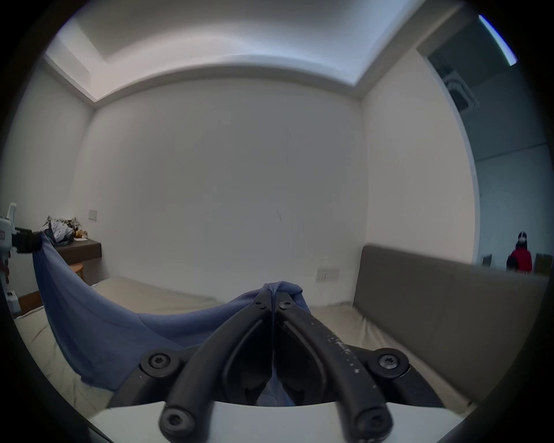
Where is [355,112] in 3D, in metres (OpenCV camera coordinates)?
(0.707, -0.986, 1.156)

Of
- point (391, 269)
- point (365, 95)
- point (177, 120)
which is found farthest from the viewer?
point (365, 95)

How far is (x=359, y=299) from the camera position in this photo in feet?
3.311

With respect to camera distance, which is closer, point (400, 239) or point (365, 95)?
point (400, 239)

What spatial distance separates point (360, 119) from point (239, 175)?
117.1 cm

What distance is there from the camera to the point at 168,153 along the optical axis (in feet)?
3.283

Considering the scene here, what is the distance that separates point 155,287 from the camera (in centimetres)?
96.5

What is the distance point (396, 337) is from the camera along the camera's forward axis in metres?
0.568

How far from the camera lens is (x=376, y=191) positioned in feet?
3.429

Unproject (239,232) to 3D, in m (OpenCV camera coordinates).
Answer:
(-0.247, 0.067, 1.054)

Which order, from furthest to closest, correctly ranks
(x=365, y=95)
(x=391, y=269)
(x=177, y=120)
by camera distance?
1. (x=365, y=95)
2. (x=177, y=120)
3. (x=391, y=269)

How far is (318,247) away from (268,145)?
800mm

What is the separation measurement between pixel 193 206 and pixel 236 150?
49.1 centimetres

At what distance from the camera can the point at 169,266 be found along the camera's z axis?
0.998 metres

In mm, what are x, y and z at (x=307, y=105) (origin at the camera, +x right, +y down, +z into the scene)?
(249, -962, 1116)

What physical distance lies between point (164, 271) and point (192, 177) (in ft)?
2.366

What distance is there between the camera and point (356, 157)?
114.4cm

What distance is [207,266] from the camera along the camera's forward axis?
3.376 ft

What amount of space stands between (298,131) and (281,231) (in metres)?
0.757

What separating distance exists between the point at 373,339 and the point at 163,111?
2.244 m

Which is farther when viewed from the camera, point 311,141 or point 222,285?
point 311,141

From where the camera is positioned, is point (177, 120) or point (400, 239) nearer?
point (400, 239)

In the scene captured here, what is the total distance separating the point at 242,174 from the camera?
3.477 feet
